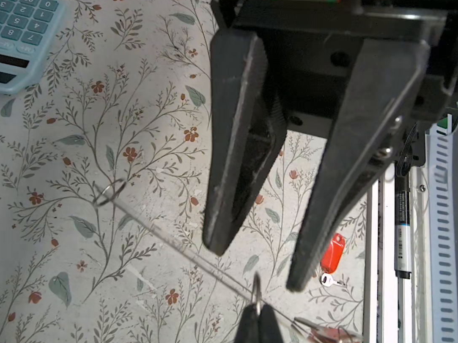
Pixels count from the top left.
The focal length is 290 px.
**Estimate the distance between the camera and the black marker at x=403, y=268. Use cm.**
37.1 centimeters

